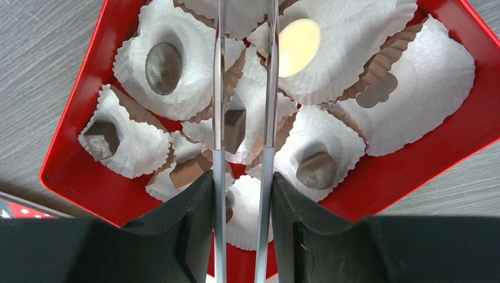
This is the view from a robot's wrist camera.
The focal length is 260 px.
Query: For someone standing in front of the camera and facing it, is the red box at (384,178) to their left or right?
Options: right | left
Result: left
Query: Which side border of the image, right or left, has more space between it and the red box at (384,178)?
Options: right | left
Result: left
